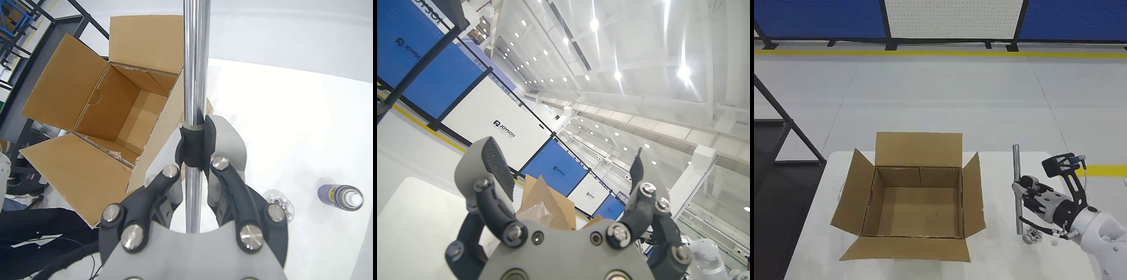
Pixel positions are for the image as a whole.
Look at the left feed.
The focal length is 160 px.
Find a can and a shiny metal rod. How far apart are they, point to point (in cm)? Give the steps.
Can: pixel (340, 197), depth ≈ 25.3 cm
Shiny metal rod: pixel (195, 44), depth ≈ 9.7 cm
Gap across the image ≈ 30.5 cm
Depth gap = 25.3 - 9.7 = 15.6 cm
Distance = sqrt(gap across the image^2 + depth gap^2) = sqrt(30.5^2 + 15.6^2) = 34.3 cm
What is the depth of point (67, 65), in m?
0.404
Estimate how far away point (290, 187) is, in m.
0.366
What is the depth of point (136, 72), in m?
0.446
